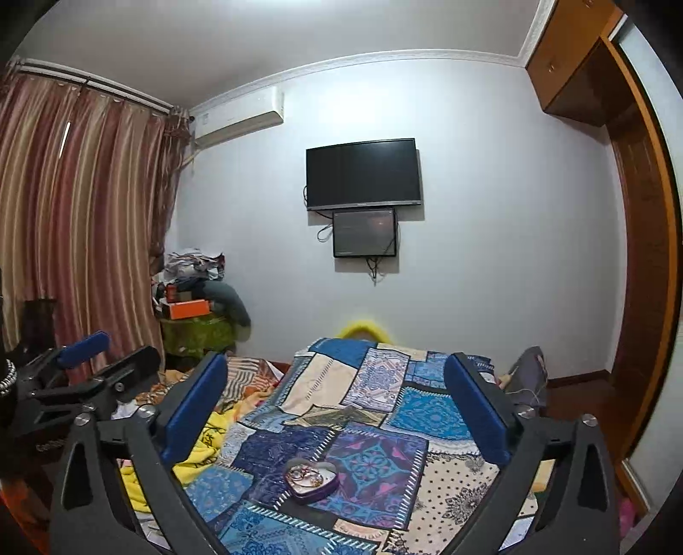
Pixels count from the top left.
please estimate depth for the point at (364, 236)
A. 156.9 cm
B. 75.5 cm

A. 156.9 cm

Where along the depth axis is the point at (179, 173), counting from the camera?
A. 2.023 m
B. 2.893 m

A. 2.023 m

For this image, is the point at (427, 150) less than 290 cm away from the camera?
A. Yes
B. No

A. Yes

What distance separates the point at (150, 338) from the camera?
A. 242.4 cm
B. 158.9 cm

B. 158.9 cm

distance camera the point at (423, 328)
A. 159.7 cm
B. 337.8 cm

A. 159.7 cm

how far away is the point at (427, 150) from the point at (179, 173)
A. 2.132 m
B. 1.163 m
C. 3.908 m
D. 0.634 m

A. 2.132 m

